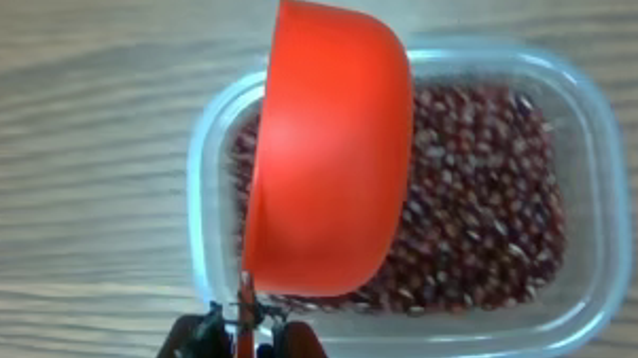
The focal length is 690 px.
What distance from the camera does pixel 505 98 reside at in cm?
28.3

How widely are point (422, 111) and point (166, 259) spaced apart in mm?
144

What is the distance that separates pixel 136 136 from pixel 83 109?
31 mm

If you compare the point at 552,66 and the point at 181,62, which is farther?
the point at 181,62

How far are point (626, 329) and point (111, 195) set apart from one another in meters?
0.245

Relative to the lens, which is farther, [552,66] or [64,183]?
[64,183]

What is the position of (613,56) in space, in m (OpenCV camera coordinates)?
(0.132, -0.056, 0.316)

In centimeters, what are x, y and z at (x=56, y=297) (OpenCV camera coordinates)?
(-13.2, 5.9, 34.2)

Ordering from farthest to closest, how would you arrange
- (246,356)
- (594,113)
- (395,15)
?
(395,15), (594,113), (246,356)

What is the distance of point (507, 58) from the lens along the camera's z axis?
0.818 ft

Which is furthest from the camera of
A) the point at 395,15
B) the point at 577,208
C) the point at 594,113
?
the point at 395,15

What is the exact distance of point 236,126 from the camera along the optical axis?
0.870ft

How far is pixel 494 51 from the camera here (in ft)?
0.819

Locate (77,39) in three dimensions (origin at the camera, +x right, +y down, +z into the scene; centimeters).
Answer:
(-12.3, -7.1, 33.7)

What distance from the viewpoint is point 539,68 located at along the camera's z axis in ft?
0.827

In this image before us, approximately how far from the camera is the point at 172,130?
1.097 feet

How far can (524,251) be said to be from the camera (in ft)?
0.937

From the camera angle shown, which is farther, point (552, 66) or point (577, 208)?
point (577, 208)

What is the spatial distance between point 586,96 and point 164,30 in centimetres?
19.6

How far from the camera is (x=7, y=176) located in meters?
0.342

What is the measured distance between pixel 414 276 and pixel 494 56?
0.096 metres

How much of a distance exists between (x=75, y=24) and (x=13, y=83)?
0.147 ft

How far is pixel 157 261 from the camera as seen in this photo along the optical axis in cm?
33.7
